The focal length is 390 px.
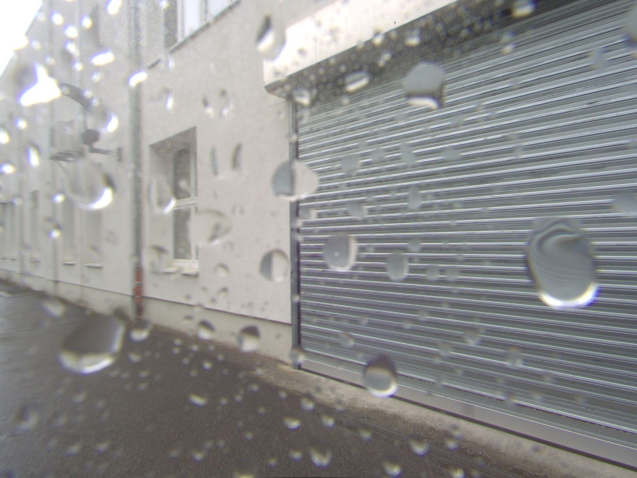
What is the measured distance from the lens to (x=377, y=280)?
3.91 metres

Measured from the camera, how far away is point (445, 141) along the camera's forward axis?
342 cm

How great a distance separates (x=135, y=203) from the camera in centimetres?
782

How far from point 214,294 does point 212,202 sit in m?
1.36

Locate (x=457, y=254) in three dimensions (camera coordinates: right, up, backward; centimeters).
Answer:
(119, -13, -340)

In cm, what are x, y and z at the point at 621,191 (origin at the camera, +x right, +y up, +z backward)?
(202, 30, -267)

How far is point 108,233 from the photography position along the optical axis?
8560 mm

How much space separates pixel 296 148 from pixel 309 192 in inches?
22.7

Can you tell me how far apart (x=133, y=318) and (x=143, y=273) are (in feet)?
3.09

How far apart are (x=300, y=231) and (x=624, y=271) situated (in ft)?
10.1

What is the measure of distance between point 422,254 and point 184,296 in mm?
4470

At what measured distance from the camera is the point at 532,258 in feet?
9.81

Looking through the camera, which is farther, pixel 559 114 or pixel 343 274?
pixel 343 274

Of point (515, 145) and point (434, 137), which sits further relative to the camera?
point (434, 137)

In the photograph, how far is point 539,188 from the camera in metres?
2.99

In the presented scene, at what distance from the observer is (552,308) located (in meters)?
2.90

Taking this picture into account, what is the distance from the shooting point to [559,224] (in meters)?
2.90

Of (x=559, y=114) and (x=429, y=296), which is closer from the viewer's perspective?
(x=559, y=114)

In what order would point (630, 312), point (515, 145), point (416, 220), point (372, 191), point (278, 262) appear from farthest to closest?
point (278, 262)
point (372, 191)
point (416, 220)
point (515, 145)
point (630, 312)

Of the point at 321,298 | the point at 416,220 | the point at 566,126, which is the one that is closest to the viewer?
the point at 566,126

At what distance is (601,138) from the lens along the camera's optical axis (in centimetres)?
276

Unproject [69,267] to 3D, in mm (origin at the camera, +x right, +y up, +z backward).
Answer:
(-6855, -737, -10553)

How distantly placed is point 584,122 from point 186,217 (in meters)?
6.80
